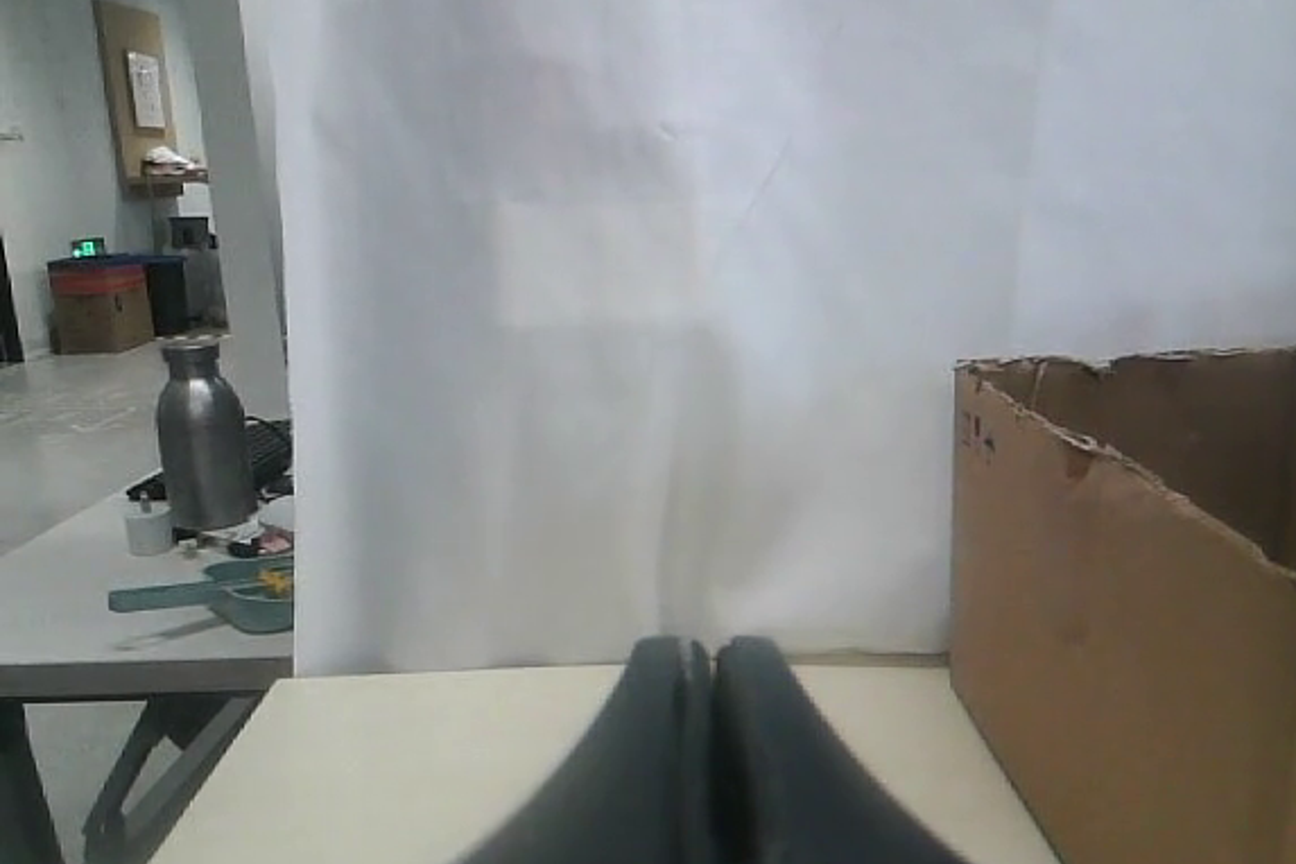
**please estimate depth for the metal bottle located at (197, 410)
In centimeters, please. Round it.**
Estimated at 110 cm.

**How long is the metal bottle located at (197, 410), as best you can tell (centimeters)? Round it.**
Roughly 19 cm.

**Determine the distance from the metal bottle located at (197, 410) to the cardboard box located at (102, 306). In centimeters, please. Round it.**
Estimated: 482 cm.

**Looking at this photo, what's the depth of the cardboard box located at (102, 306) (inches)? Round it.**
Around 206 in.

